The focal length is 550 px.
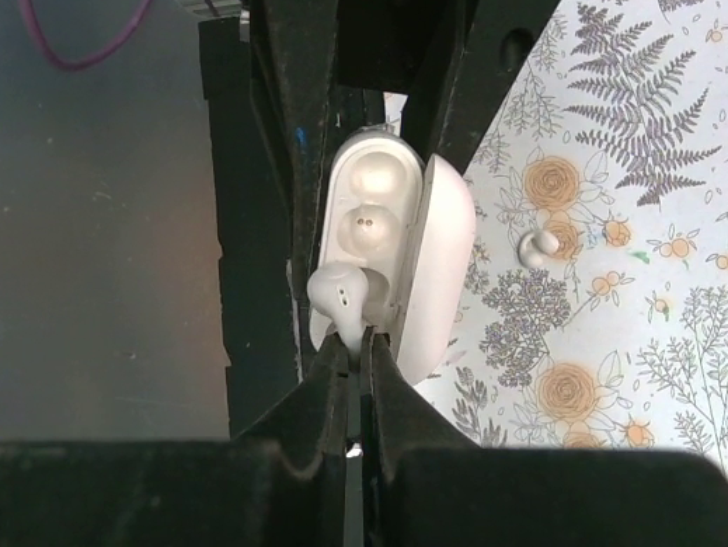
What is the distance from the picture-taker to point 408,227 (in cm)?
14.6

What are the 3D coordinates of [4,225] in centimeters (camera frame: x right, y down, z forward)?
(-28.4, -3.8, 43.1)

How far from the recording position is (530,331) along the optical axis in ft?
1.262

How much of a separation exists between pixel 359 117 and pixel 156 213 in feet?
0.562

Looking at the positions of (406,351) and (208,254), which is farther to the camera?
(208,254)

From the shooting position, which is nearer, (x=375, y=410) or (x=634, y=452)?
(x=634, y=452)

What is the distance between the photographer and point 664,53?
394 mm

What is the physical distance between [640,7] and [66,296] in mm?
480

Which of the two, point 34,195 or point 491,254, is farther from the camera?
point 34,195

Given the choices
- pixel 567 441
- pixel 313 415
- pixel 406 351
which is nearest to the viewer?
pixel 313 415

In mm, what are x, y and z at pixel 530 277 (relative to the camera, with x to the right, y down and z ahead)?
(117, 2, 388)

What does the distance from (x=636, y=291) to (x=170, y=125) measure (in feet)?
1.195

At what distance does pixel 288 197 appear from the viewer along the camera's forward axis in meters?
0.167

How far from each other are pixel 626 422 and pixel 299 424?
353 millimetres

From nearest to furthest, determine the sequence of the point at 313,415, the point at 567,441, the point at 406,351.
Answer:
the point at 313,415
the point at 406,351
the point at 567,441

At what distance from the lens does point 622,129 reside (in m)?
0.392

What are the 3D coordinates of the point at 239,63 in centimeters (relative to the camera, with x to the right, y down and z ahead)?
(-9.6, -16.2, 42.4)

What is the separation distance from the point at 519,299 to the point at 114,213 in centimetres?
31.1

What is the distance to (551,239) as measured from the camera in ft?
1.237

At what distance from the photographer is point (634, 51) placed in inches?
15.61

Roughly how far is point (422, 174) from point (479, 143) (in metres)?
0.018

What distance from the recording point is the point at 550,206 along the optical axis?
1.284 feet

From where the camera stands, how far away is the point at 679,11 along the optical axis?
39.6cm
